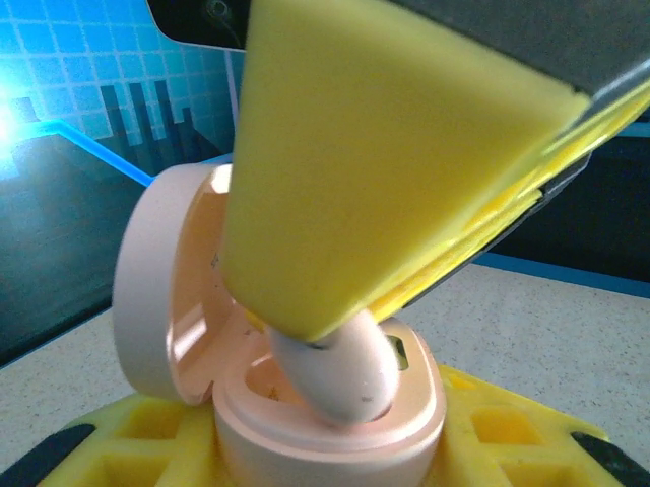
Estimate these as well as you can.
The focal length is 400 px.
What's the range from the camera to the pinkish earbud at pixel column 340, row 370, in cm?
4.8 centimetres
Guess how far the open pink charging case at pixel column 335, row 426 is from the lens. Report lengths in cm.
5.3 centimetres
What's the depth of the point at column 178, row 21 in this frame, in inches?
4.5 inches
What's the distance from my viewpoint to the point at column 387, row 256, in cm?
3.8 centimetres
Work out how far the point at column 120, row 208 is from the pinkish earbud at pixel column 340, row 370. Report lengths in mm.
625 millimetres
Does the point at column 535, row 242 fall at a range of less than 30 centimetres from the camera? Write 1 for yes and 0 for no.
0
